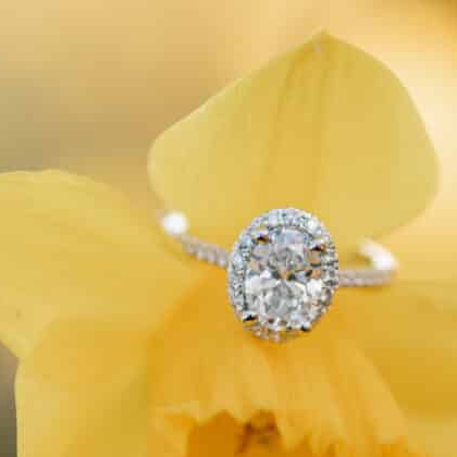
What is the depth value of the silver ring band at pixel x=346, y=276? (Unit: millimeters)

Looks like 132 mm.

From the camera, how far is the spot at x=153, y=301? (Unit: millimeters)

Around 135 mm.

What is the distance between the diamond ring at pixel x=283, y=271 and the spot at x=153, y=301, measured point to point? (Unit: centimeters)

Approximately 1.4 cm.

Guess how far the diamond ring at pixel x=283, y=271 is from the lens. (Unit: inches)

Depth: 4.9 in.

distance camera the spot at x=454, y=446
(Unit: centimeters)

14.5 cm.

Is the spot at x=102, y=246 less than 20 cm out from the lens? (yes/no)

yes

